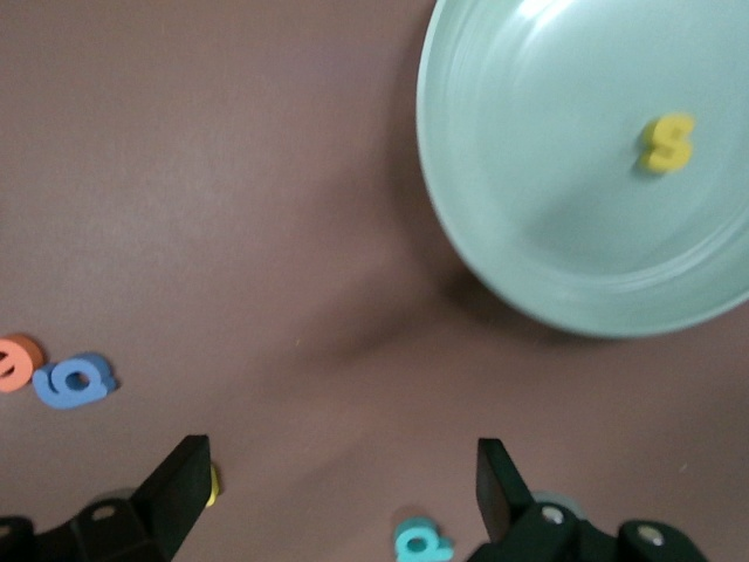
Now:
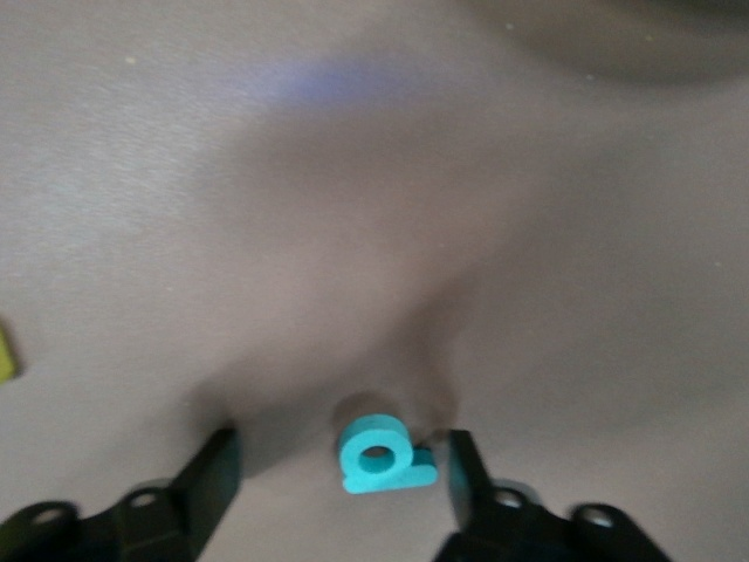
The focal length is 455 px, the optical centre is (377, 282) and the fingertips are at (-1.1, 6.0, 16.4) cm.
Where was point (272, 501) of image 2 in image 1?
out of view
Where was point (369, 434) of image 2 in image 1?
[412, 531]
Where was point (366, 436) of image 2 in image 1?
[411, 531]
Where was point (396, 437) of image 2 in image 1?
[428, 532]
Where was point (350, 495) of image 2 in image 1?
out of view
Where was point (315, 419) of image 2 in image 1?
[381, 520]
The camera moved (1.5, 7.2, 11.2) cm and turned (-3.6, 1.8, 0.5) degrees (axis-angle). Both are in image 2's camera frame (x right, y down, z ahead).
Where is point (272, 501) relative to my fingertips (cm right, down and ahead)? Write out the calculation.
Match in image 1: out of view, so can't triangulate
Estimated depth ≈ 15.7 cm
Right of the camera = (x - centre x) · depth / focal length = (272 - 377) · 15.7 / 455 = -3.6 cm
Down from the camera = (y - centre y) · depth / focal length = (501 - 282) · 15.7 / 455 = 7.6 cm
Offset = (right, down, depth) - fingertips = (-3.6, 7.6, 15.7) - (-1.1, 6.0, 16.4) = (-2.5, 1.6, -0.7) cm
Between the fingers? maybe
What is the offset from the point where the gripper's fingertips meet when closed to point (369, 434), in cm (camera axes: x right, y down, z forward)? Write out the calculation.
Match in image 1: (412, 531)
Lens distortion: too large to triangulate
Estimated depth ≈ 14.4 cm
Right of the camera = (x - centre x) · depth / focal length = (369 - 377) · 14.4 / 455 = -0.3 cm
Down from the camera = (y - centre y) · depth / focal length = (434 - 282) · 14.4 / 455 = 4.8 cm
Offset = (right, down, depth) - fingertips = (-0.3, 4.8, 14.4) - (-1.1, 6.0, 16.4) = (0.8, -1.2, -2.0) cm
Between the fingers? maybe
